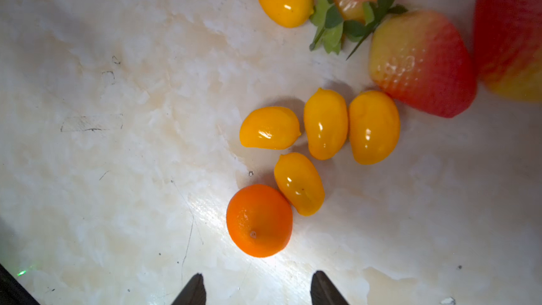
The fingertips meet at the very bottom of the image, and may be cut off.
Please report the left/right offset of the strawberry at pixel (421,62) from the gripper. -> 77 mm right
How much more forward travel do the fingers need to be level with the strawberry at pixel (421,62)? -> 51 mm
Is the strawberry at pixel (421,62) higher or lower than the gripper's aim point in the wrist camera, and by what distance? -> 84 mm up
